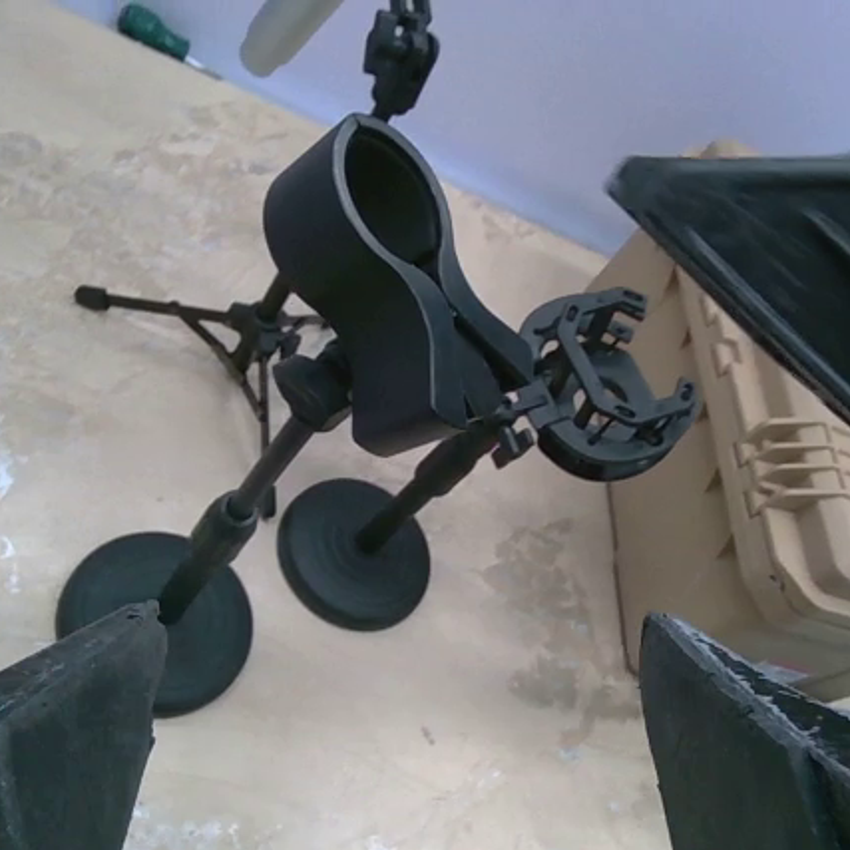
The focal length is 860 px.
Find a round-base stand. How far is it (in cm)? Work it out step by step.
Location: (363, 588)
Edge pixels: (296, 495), (407, 615)
Size in pixels = √((407 − 296)² + (615 − 495)²) = 163 px
Physical size ≈ 10.9 cm
Depth = focal length × physical size / size in pixels = 860 × 10.9 / 163 = 57.5 cm
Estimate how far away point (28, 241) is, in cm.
57.7
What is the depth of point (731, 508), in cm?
56.8
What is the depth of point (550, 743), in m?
0.59
